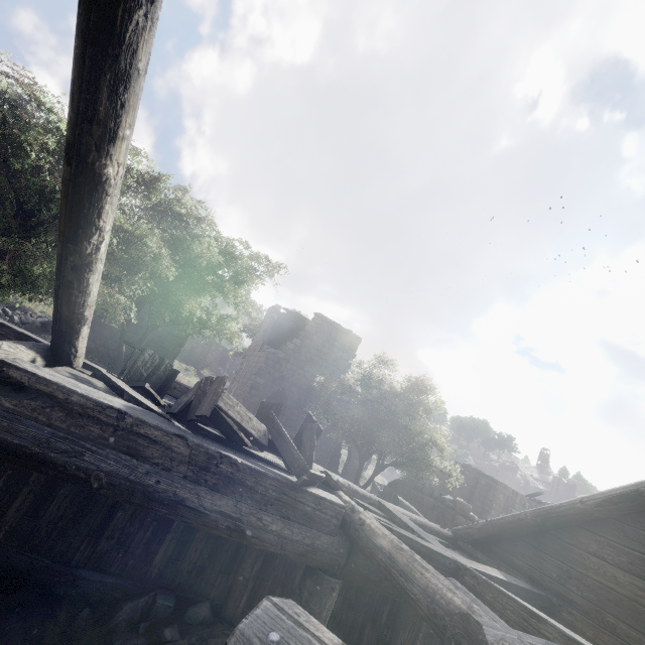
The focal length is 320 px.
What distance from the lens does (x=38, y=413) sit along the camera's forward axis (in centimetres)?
322

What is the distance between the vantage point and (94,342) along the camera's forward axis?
16828 mm

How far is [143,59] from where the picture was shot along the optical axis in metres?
2.42

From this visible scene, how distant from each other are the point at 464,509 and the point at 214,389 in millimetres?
12102

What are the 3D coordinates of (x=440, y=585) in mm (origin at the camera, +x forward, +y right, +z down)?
(3059, 1123, 2490)

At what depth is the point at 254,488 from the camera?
395 centimetres

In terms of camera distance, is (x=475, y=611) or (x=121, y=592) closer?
(x=475, y=611)

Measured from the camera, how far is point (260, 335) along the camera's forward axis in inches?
991

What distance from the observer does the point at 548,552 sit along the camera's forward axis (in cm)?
630

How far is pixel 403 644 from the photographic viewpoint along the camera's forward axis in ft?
15.7

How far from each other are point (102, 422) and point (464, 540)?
808 cm

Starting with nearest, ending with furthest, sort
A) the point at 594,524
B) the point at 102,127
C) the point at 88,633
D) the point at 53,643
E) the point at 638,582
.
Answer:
the point at 102,127 < the point at 53,643 < the point at 88,633 < the point at 638,582 < the point at 594,524

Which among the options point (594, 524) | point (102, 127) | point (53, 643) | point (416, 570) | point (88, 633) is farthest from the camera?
point (594, 524)

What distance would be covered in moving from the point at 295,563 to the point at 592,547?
557 centimetres

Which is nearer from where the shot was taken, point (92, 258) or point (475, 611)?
point (475, 611)

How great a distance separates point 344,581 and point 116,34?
30.1ft

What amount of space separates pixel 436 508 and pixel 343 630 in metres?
7.50

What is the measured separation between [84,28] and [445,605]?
17.4 ft

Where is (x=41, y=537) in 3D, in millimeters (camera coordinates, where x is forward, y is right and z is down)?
(5172, -4501, 3451)

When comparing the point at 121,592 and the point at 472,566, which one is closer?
the point at 472,566

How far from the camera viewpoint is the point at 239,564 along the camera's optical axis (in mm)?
6250

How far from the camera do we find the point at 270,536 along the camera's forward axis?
12.9ft

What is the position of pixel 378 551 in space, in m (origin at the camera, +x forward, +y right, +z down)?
(3.77, 0.65, 2.68)
